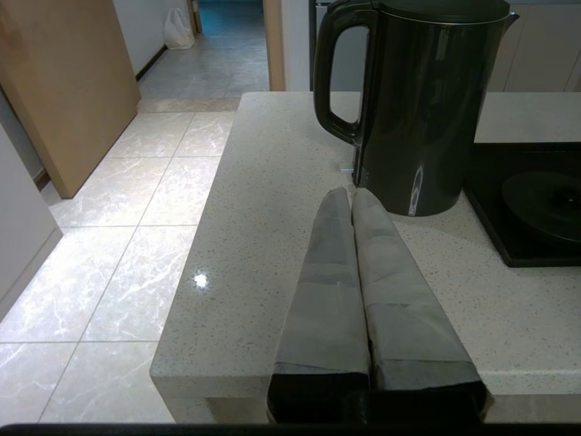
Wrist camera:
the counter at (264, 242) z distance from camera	0.448 m
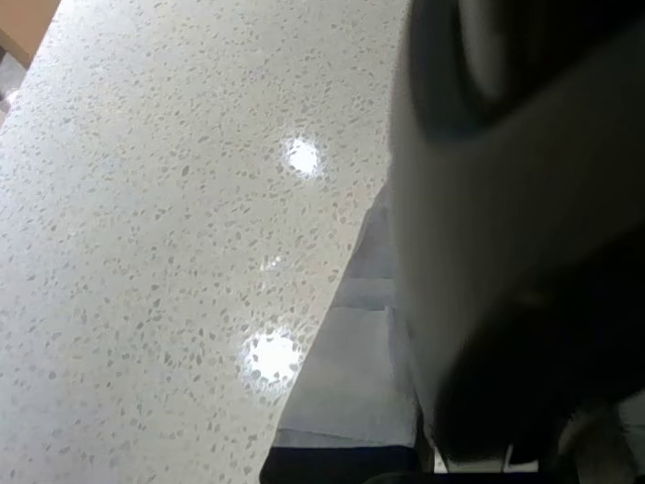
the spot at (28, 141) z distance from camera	0.407 m
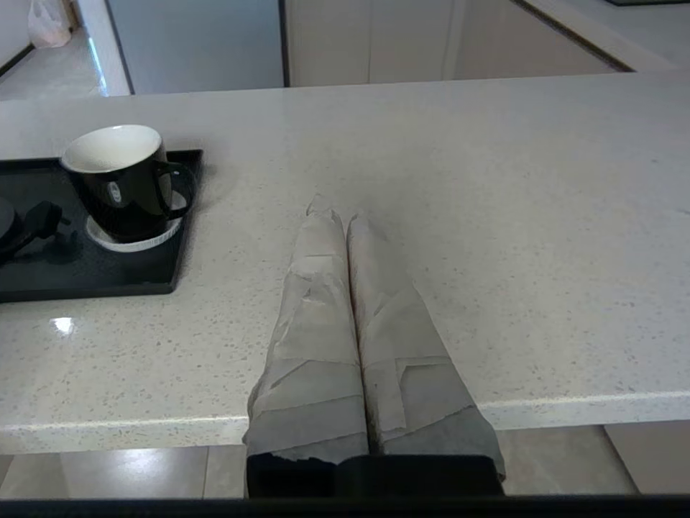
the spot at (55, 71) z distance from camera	3.183 m
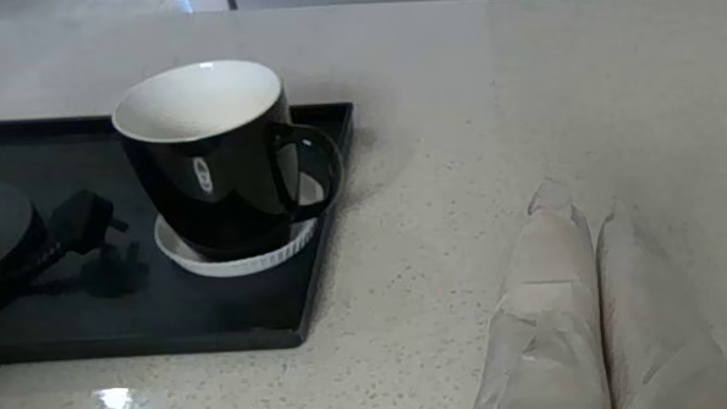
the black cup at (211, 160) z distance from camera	0.432 m
